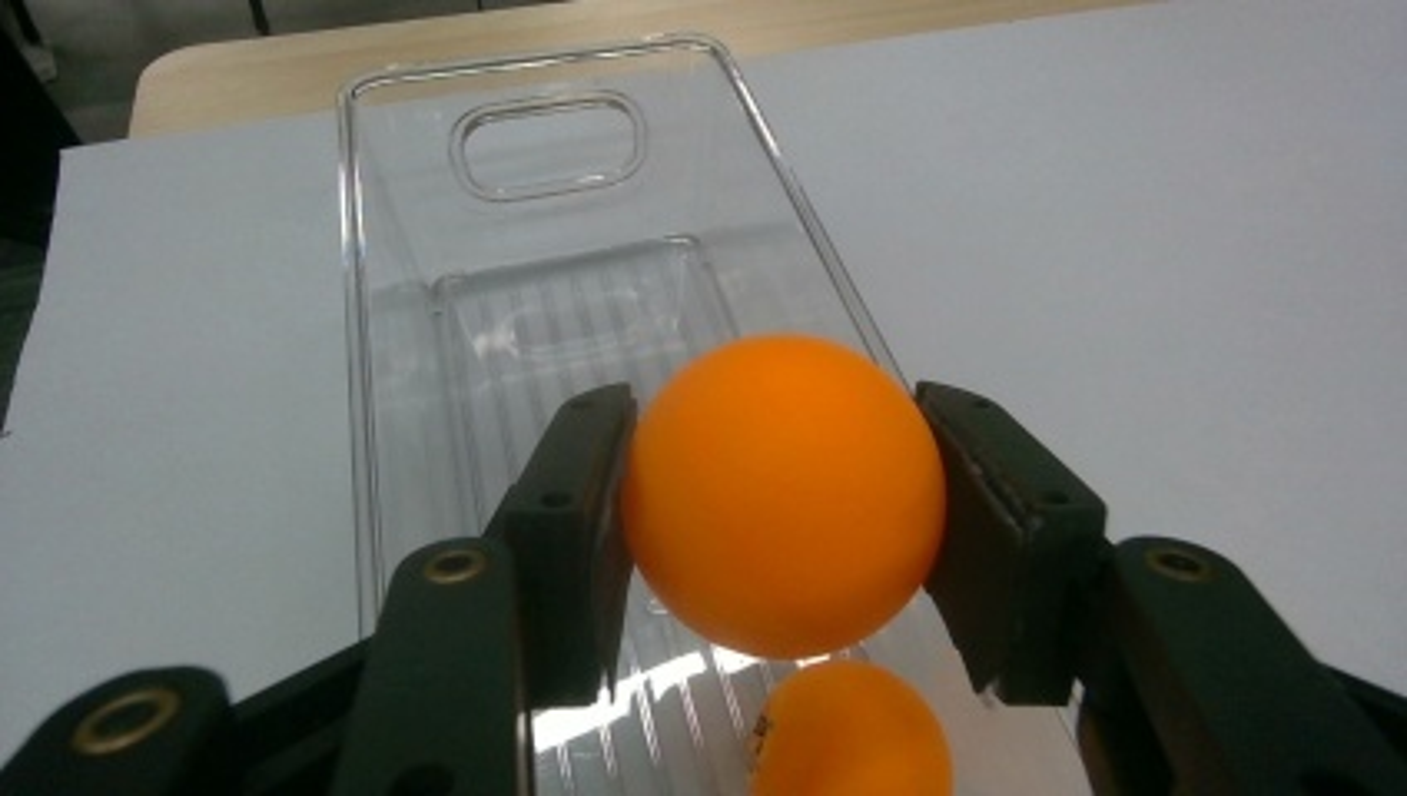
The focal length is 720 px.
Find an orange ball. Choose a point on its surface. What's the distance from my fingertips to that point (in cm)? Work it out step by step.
Where the fingertips would meet: at (765, 446), depth ≈ 11.4 cm
Orange ball: at (784, 492), depth ≈ 7.3 cm
Forward = object depth - fingertip depth = 7.3 - 11.4 = -4.1 cm
Right of the fingertips ≈ -0.1 cm
Down from the fingertips ≈ 0.2 cm
Total distance = √(forward² + right² + down²) = √((-4.1)² + (-0.1)² + 0.2²) = 4.1 cm
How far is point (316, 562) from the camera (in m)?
0.189
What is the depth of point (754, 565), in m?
0.076
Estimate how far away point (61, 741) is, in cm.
5.1
